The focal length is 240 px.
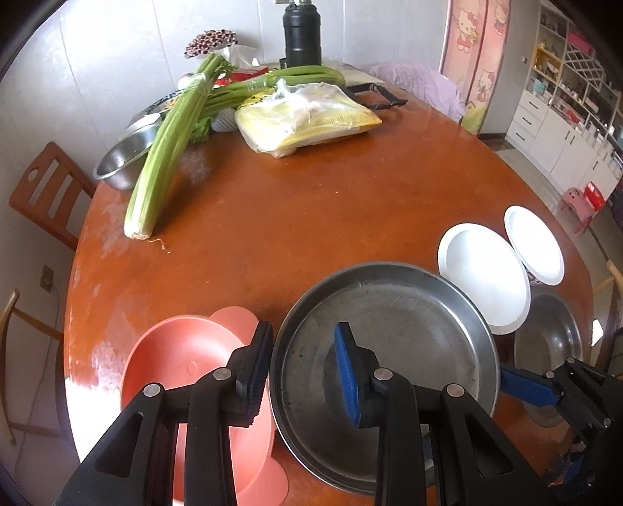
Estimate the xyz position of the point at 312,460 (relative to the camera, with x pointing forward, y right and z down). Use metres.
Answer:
(0.094, 0.003, 0.099)

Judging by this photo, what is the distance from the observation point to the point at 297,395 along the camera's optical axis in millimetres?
117

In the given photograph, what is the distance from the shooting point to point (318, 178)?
307mm

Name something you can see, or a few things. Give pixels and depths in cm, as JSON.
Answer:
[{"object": "pink bowl", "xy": [183, 358], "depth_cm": 18.2}, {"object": "steel plate", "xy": [409, 323], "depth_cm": 14.1}]

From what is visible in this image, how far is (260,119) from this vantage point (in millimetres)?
310

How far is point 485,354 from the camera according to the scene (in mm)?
114

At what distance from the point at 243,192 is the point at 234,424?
28.5 cm

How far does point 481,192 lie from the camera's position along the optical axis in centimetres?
29.4

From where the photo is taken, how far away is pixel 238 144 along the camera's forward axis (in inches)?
14.49

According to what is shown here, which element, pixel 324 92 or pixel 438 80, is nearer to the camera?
pixel 324 92

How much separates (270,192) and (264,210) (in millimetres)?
33

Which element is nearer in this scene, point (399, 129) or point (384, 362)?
point (384, 362)

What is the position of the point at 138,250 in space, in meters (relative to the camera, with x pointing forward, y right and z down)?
(0.262, -0.224, -0.021)

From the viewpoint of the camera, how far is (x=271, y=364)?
0.379ft

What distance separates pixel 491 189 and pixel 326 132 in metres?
0.289

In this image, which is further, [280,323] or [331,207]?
[331,207]

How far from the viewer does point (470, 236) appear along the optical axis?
19.4cm

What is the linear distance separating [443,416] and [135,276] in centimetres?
31.7
